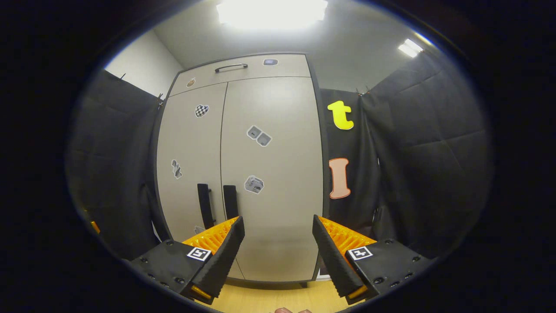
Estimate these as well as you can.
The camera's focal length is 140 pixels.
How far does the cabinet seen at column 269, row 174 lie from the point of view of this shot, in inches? 12.3 inches.
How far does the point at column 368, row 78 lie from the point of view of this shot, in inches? 32.5 inches.
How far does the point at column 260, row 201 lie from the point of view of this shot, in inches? 12.1 inches.
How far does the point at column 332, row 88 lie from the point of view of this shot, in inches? 37.4 inches.
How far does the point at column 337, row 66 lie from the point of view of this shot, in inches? 37.7 inches.
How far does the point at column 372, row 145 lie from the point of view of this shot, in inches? 31.5 inches.
